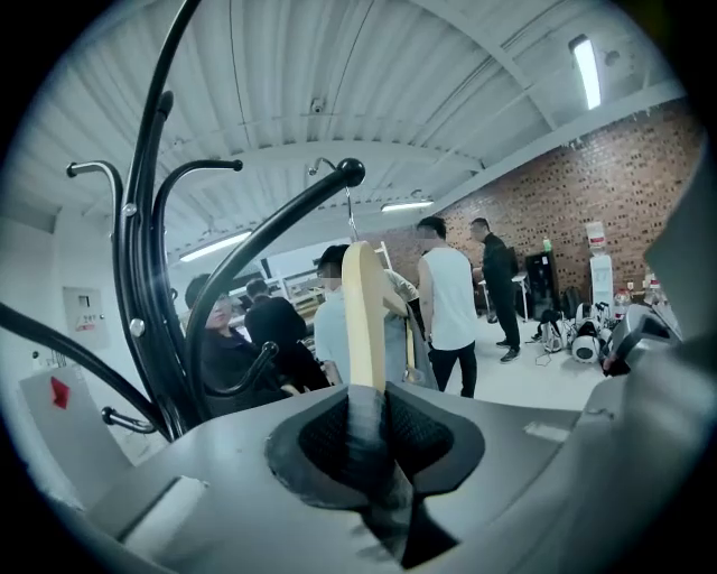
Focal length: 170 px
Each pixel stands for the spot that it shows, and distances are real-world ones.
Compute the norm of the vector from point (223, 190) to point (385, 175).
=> 221.9 cm
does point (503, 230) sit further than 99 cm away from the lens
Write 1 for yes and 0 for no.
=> 1
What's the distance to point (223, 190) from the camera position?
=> 144.3 cm
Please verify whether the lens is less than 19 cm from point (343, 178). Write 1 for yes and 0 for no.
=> 1
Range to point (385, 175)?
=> 231.1 cm
